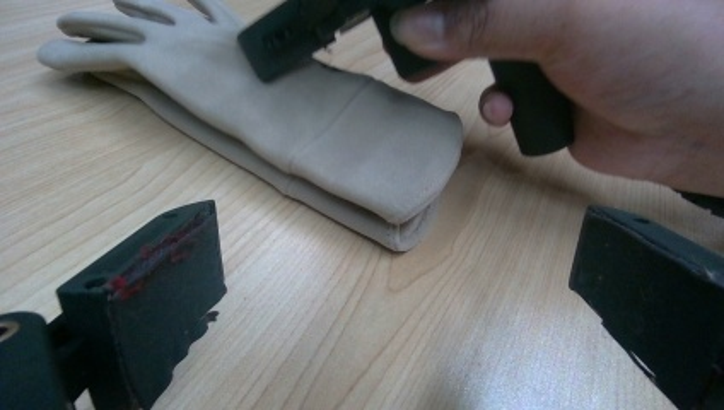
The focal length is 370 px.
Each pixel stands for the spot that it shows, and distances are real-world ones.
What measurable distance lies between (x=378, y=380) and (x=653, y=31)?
13.6cm

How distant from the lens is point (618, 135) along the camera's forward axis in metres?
0.140

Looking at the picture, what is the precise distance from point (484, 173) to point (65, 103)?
0.765 ft

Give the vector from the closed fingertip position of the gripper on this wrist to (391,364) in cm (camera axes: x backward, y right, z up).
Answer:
(-0.7, 0.0, -4.5)

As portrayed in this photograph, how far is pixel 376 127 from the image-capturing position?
0.161 metres

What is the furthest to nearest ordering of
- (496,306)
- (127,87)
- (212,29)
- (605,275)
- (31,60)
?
1. (31,60)
2. (127,87)
3. (212,29)
4. (496,306)
5. (605,275)

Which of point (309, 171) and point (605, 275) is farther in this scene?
point (309, 171)

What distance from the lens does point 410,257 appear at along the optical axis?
5.96 inches

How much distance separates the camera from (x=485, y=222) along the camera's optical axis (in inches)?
6.68

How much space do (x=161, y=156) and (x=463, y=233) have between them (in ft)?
0.488

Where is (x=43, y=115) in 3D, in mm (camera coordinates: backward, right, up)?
(-194, -167, 47)

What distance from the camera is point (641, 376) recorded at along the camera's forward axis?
125 mm

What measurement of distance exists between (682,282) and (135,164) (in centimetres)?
19.9

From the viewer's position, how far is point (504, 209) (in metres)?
0.178

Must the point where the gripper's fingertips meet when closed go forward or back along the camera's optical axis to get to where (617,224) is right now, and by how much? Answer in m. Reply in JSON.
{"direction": "back", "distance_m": 0.036}

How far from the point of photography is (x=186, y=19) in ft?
0.638

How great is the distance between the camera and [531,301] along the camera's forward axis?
14.2 cm

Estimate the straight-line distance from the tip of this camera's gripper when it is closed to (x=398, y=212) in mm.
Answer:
30

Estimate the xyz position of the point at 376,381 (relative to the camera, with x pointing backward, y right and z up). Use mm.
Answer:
(-115, 5, -55)

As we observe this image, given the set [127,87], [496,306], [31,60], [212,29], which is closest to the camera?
[496,306]

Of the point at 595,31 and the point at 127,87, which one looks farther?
the point at 127,87

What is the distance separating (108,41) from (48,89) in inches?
1.87

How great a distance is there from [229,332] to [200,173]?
8.4cm

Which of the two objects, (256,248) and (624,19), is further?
(256,248)

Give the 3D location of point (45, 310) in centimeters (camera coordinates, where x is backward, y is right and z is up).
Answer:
(-11.9, -10.2, -3.4)

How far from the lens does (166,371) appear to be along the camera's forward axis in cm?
7.0

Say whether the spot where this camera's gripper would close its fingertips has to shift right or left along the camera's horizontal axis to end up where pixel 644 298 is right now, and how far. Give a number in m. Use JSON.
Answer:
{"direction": "right", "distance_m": 0.044}
